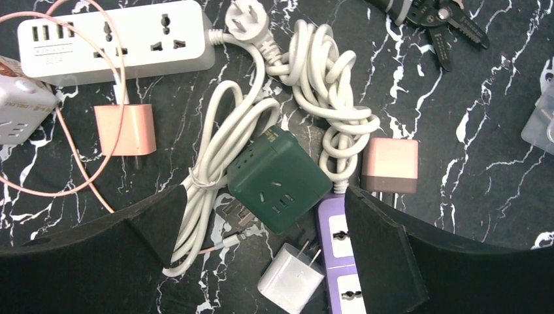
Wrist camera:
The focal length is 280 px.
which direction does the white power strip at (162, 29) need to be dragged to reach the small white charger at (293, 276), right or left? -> Right
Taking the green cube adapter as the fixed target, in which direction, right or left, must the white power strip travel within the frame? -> Right
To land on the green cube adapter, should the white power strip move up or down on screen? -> Down
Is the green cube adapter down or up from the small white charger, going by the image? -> Up
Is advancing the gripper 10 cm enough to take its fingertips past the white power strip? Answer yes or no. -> No
